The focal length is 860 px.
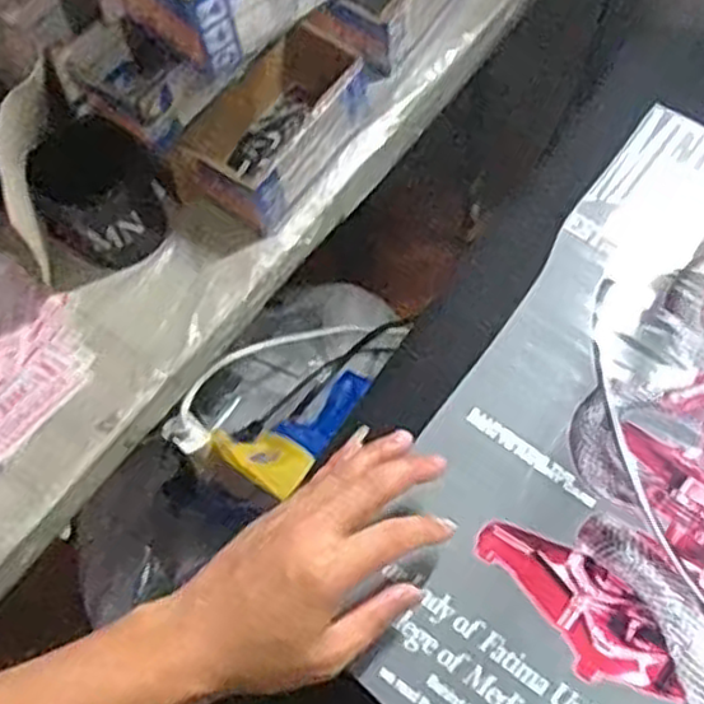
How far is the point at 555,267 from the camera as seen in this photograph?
0.571 m

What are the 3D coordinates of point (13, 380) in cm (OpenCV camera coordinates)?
(-27.0, 2.2, 72.1)

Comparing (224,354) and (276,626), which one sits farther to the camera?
(224,354)

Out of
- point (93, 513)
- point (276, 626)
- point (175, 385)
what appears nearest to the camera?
point (276, 626)

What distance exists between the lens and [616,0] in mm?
950

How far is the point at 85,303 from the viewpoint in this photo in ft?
2.429

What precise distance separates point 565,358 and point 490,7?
45.1cm

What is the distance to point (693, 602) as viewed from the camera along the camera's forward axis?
0.474 m

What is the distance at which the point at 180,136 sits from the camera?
70.1cm

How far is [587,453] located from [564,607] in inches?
3.67

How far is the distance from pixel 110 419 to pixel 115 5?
1.008 feet

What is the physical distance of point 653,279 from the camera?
0.563m

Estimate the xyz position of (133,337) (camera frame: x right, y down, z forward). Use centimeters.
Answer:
(-17.8, -1.2, 72.5)

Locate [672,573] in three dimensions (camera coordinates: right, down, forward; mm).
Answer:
(186, 129, 483)

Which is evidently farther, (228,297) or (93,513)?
(93,513)

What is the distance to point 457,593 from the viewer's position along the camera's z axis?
49.4cm

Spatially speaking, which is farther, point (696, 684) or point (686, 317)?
point (686, 317)

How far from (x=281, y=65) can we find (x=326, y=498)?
1.492 feet

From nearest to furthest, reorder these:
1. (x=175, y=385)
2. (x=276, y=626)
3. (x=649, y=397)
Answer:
(x=276, y=626), (x=649, y=397), (x=175, y=385)

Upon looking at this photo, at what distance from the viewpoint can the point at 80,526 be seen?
2.732 feet

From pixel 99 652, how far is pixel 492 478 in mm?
234

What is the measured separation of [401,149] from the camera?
2.659ft

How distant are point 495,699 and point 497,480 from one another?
0.404 ft
